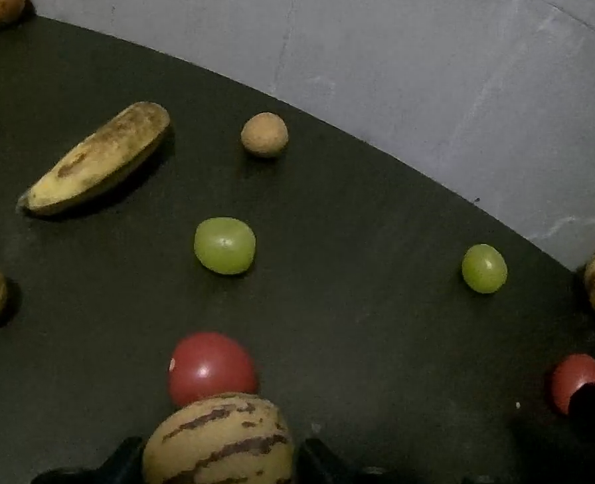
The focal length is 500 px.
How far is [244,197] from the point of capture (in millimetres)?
268

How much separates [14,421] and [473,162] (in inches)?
11.65

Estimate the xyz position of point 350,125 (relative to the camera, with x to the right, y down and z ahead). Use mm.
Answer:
(38, -83, 342)

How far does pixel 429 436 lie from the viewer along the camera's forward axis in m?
0.191

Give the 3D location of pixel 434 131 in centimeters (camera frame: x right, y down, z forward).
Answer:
(9.1, -7.4, 31.1)

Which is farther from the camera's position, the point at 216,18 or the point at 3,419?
the point at 216,18

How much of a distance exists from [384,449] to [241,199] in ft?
0.489

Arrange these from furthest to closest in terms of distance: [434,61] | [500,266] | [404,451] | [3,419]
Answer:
[434,61], [500,266], [404,451], [3,419]

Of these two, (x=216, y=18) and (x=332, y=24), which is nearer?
(x=332, y=24)

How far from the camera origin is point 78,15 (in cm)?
40.1

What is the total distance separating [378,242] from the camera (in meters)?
0.266

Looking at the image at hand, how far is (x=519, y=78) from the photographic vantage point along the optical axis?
26.0 cm

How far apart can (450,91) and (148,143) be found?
0.600 feet

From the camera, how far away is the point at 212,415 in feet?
0.418

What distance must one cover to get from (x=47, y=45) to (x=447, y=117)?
1.086 ft

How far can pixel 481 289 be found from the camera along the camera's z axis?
0.813ft

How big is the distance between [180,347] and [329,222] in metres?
0.126

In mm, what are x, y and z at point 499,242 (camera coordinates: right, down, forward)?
(128, -4, 294)

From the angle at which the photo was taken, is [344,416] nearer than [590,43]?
Yes

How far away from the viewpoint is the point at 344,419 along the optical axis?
0.617ft

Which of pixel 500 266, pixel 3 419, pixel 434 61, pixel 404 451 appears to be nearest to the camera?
pixel 3 419

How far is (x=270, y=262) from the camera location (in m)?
0.238

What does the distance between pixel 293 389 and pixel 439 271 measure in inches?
4.46
